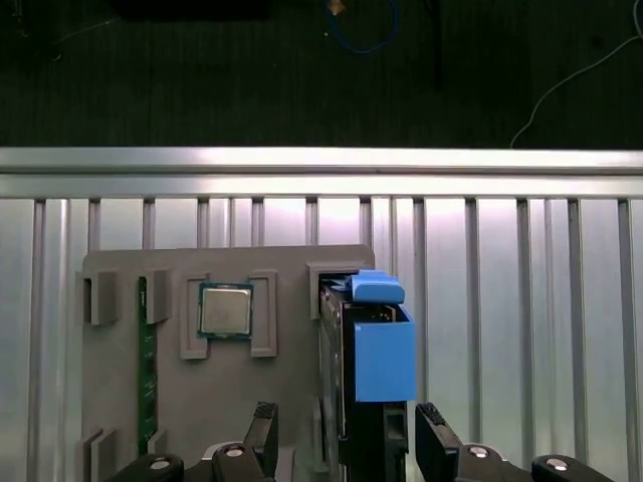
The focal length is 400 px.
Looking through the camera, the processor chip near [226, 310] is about 26.6 cm away.
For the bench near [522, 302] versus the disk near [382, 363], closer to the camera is the disk.
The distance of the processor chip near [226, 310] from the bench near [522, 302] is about 21.6 cm.
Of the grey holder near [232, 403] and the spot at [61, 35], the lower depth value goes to the grey holder near [232, 403].
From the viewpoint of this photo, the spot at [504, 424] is 28.9 cm away.
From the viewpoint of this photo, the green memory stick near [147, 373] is 25.8 cm away.
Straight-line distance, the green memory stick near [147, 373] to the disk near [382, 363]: 19.0 cm.
